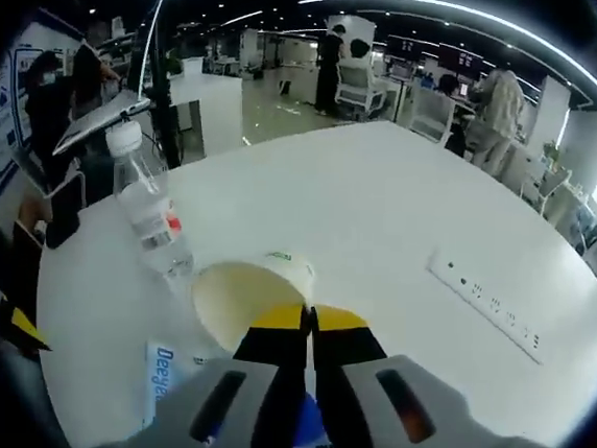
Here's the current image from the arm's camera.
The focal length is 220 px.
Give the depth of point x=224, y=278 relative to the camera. Roughly 11.8 centimetres.
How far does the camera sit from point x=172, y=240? Roughly 18.7 centimetres.
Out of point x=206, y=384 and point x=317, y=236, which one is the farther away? Point x=317, y=236.
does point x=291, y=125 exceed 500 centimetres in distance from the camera No.
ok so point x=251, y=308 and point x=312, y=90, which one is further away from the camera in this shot Point x=312, y=90.
